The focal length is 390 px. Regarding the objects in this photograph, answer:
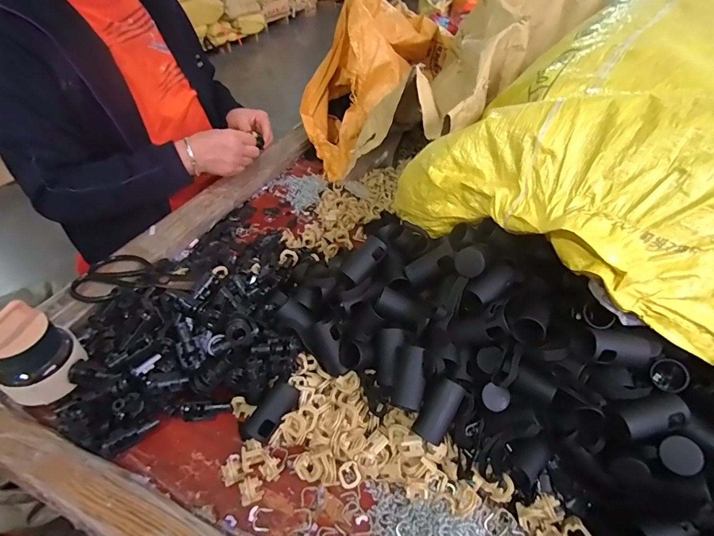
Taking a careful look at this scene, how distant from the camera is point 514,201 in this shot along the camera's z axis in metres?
0.408

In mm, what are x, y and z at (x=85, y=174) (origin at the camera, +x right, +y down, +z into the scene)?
(-436, -152, 630)

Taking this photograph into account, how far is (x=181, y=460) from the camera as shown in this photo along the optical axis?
0.419 metres

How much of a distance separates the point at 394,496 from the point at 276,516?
0.385 ft

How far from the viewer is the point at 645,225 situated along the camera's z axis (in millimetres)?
354

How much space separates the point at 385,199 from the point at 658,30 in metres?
0.448

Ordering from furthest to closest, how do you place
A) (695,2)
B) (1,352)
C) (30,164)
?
(30,164) → (695,2) → (1,352)

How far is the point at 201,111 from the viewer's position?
78.0 centimetres

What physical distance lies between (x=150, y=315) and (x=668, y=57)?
66.0 centimetres

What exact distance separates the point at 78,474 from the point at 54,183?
1.435 feet

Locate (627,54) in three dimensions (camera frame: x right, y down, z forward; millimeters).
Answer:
(311, -246, 433)

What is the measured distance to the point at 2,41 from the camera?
1.824ft

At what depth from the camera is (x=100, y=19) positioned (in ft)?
2.131

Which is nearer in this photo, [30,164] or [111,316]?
[111,316]

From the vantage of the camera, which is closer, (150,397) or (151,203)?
(150,397)

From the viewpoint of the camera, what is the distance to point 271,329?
469mm

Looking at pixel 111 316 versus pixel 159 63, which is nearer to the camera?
pixel 111 316

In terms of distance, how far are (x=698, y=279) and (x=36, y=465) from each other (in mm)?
669

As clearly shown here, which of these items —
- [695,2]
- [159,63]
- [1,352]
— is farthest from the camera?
[159,63]

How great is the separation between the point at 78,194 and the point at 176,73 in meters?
0.296

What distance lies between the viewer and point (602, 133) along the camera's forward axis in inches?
14.86

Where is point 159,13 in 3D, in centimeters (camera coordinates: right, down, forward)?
(-36.6, -47.2, 71.7)

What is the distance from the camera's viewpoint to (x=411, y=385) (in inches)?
15.19
